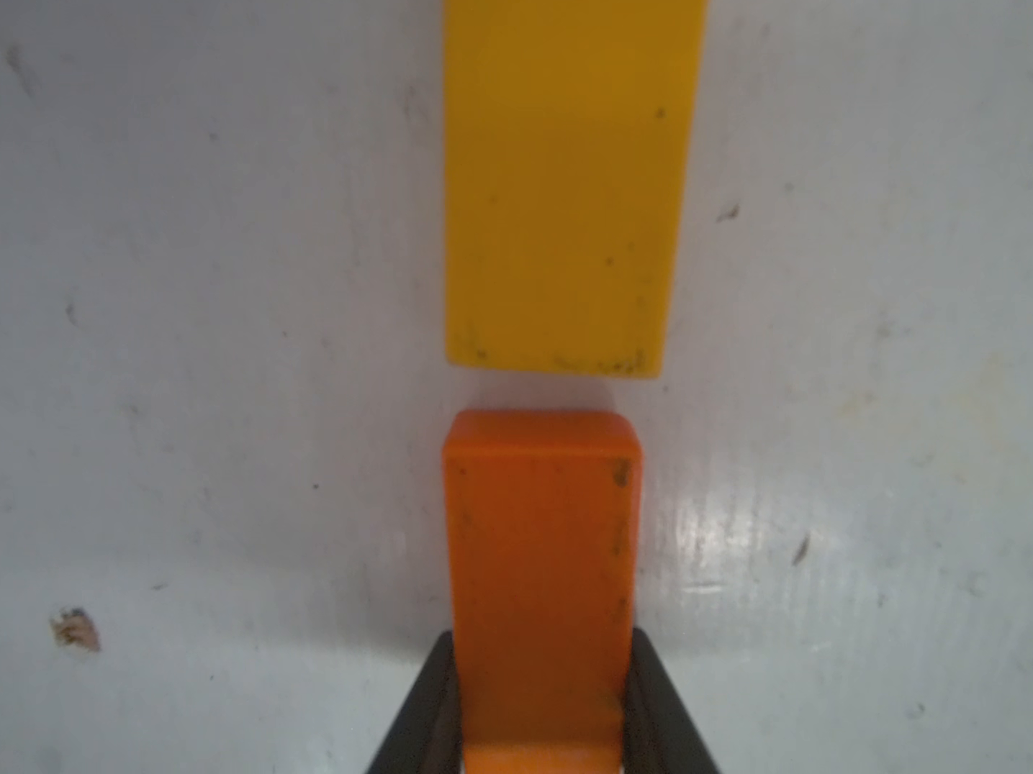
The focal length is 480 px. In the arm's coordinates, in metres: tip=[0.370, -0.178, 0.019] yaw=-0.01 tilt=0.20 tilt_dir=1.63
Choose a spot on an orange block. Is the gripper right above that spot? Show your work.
Orange block: pixel (548, 634)
Going straight down, the gripper lands at: (511, 642)
Error right in the image ≈ 0.006 m
Error up in the image ≈ 0.017 m
Image right, in the arm's axes = (cos(yaw), sin(yaw)) = (cos(-0.01), sin(-0.01)) = (1.000, -0.010)
Image up, in the arm's axes = (-sin(yaw), cos(yaw)) = (0.010, 1.000)
Move = error right * image right + error up * image up = 0.006 * (1.000, -0.010) + 0.017 * (0.010, 1.000) = (0.006, 0.017) m
New position = tip + move = (0.370, -0.178) + (0.006, 0.017) = (0.376, -0.161) m
Length of the move = sqrt(0.006^2 + 0.017^2) = 0.018 m
Lined up (within 0.02 m)? 0.018 < 0.02, so yes
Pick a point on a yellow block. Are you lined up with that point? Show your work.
Yellow block: pixel (538, 110)
Going straight down, the gripper lands at: (511, 642)
Error right in the image ≈ 0.004 m
Error up in the image ≈ 0.086 m
Image right, in the arm's axes = (cos(yaw), sin(yaw)) = (cos(-0.01), sin(-0.01)) = (1.000, -0.010)
Image up, in the arm's axes = (-sin(yaw), cos(yaw)) = (0.010, 1.000)
Move = error right * image right + error up * image up = 0.004 * (1.000, -0.010) + 0.086 * (0.010, 1.000) = (0.005, 0.086) m
New position = tip + move = (0.370, -0.178) + (0.005, 0.086) = (0.375, -0.092) m
Length of the move = sqrt(0.005^2 + 0.086^2) = 0.086 m
Lined up (within 0.02 m)? 0.086 >= 0.02, so no
